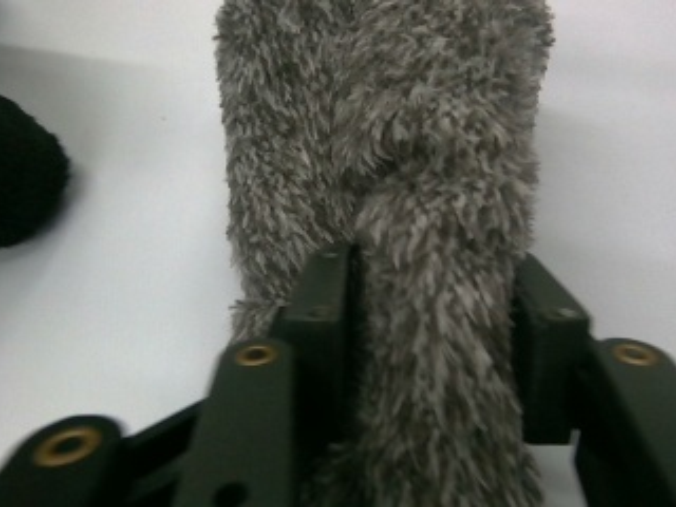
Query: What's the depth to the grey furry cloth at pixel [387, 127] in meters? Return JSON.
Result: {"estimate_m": 0.085}
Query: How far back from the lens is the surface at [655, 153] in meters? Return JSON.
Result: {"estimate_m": 0.122}
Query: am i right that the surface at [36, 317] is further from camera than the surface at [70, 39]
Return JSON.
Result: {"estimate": false}
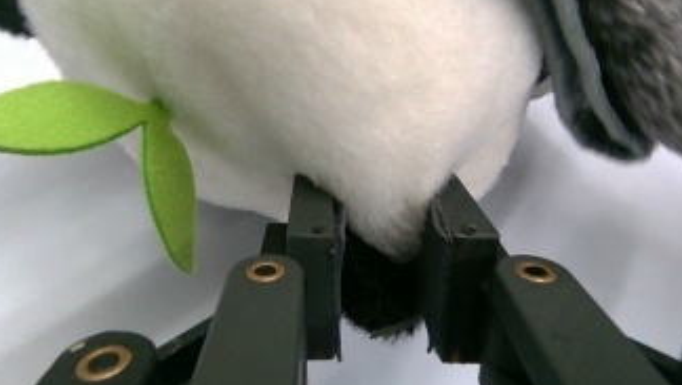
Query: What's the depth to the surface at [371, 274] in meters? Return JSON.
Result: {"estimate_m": 0.093}
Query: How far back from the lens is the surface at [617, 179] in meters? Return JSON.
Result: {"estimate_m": 0.259}
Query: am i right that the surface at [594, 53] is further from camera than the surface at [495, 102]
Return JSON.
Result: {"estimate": true}
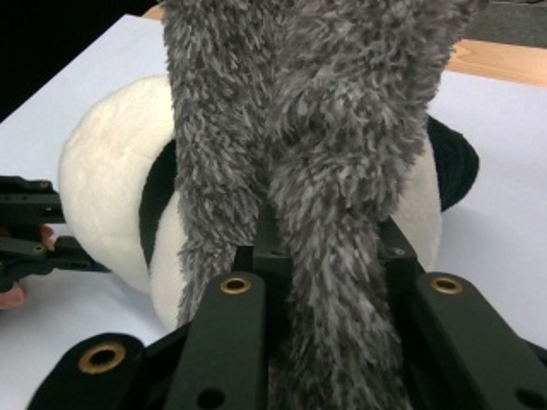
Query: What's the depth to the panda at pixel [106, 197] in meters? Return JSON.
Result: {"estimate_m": 0.175}
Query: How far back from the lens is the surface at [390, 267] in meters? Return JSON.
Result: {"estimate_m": 0.077}
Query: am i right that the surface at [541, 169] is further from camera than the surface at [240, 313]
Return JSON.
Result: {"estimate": true}
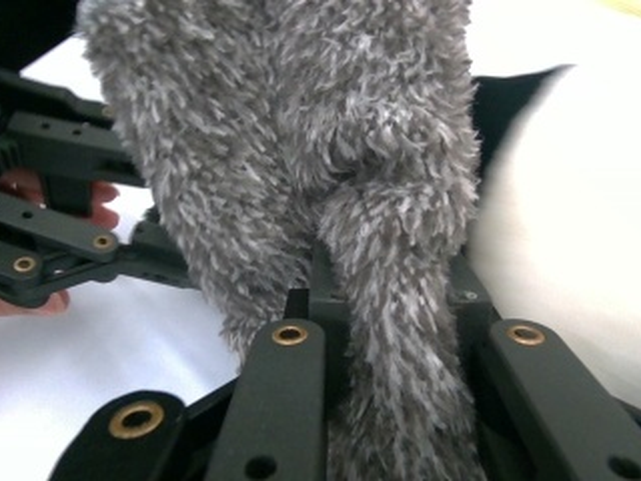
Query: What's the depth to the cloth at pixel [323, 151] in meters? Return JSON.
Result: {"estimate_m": 0.088}
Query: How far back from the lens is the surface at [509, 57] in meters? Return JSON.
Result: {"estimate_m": 0.276}
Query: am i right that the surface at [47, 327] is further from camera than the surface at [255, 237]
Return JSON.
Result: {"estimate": true}
